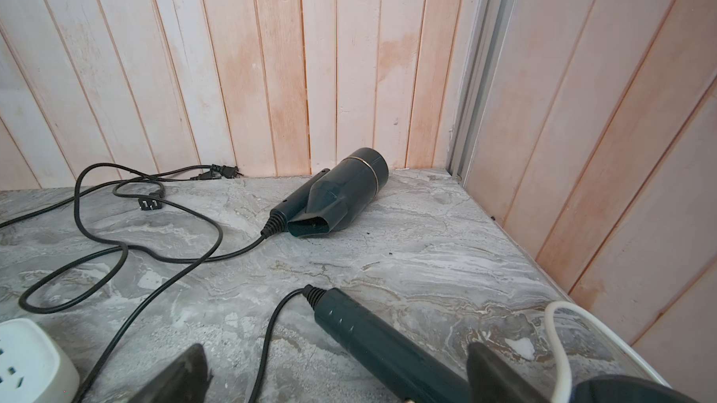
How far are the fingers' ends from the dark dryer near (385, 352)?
113 mm
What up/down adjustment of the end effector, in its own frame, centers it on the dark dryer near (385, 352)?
85 mm down
